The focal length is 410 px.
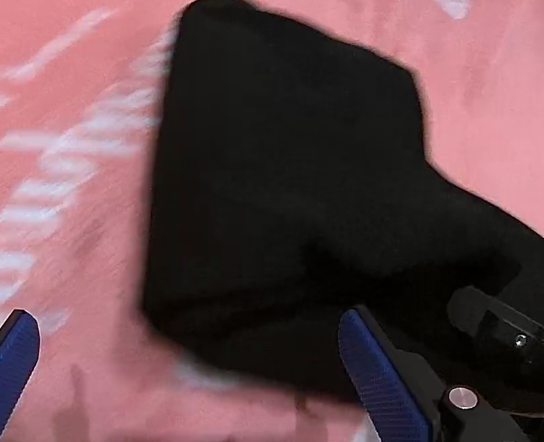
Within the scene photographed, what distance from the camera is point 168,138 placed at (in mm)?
183

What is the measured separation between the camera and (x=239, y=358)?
0.163 meters

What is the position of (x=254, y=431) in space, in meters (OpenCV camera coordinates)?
(-0.004, 0.097, 0.174)

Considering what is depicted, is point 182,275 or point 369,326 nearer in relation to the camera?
point 369,326

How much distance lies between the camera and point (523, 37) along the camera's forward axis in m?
0.528

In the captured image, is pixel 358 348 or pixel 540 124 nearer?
pixel 358 348

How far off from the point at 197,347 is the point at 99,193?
81 mm

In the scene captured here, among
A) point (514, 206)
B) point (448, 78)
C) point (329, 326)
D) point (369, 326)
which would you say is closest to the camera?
point (369, 326)

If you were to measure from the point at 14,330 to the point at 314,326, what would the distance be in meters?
0.122

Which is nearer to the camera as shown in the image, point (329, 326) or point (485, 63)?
point (329, 326)

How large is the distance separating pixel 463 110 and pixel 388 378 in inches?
18.48

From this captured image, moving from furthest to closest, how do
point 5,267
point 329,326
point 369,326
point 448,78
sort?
point 448,78 → point 329,326 → point 5,267 → point 369,326

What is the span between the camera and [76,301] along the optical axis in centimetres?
15.5

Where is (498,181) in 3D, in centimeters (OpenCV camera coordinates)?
(26.0, -4.0, 42.1)

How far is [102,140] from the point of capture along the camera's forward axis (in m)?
0.187

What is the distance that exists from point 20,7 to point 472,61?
0.543 meters

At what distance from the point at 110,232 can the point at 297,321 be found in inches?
3.52

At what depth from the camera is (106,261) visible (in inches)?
6.50

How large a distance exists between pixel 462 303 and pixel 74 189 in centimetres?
19.3

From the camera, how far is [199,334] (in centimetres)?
15.5

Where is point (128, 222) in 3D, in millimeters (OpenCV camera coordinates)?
(-63, 1, 175)

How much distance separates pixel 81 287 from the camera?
15.7 centimetres

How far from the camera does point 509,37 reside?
0.521m
